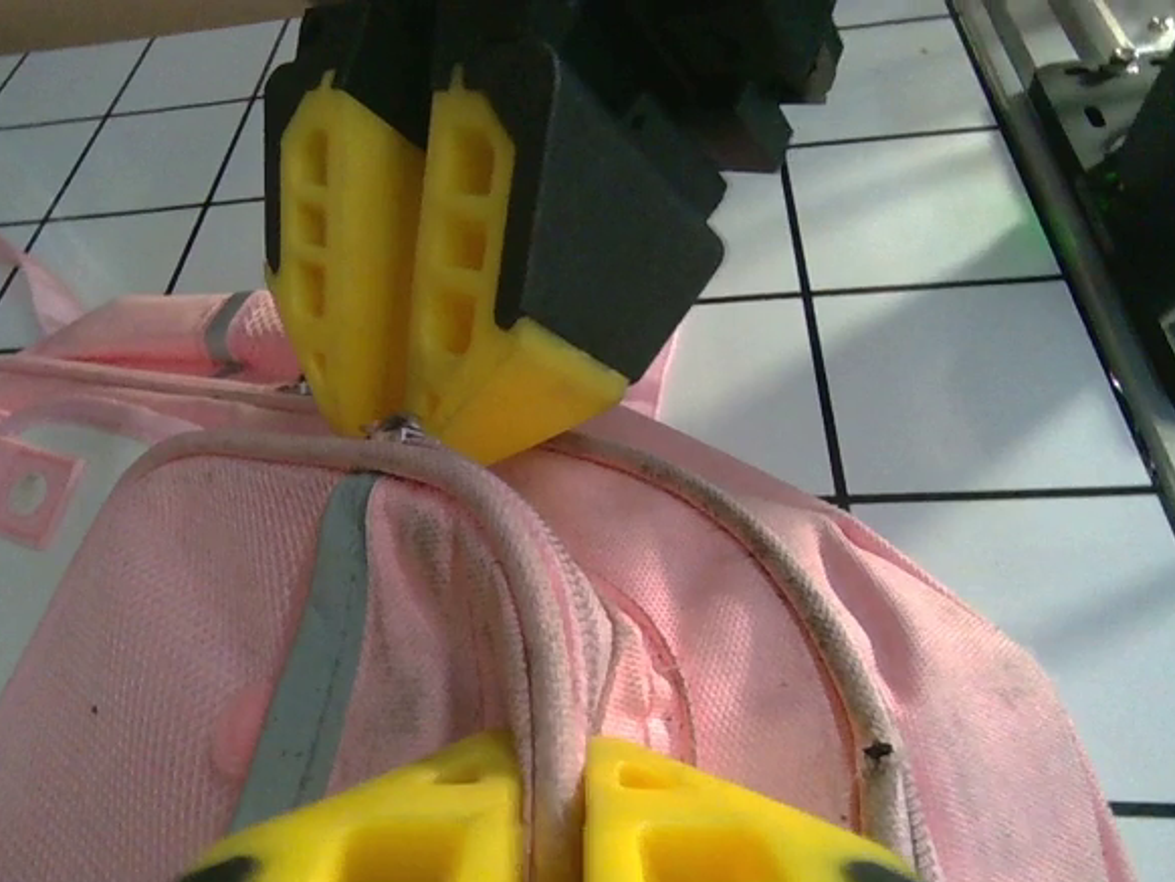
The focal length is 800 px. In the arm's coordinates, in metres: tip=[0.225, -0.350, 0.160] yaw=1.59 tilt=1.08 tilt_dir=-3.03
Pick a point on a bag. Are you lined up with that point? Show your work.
Bag: at (142, 543)
Spot straight below the gripper: (547, 779)
Gap right in the image ≈ -0.082 m
Gap up in the image ≈ 0.053 m
Image right, in the arm's axes = (cos(yaw), sin(yaw)) = (cos(1.59), sin(1.59)) = (-0.019, 1.000)
Image up, in the arm's axes = (-sin(yaw), cos(yaw)) = (-1.000, -0.019)
Move = gap right * image right + gap up * image up = -0.082 * (-0.019, 1.000) + 0.053 * (-1.000, -0.019) = (-0.051, -0.083) m
Target = tip + move = (0.225, -0.350) + (-0.051, -0.083) = (0.174, -0.433) m
Length of the move = sqrt((-0.051)^2 + (-0.083)^2) = 0.097 m
Lined up (within 0.02 m)? 0.097 >= 0.02, so no
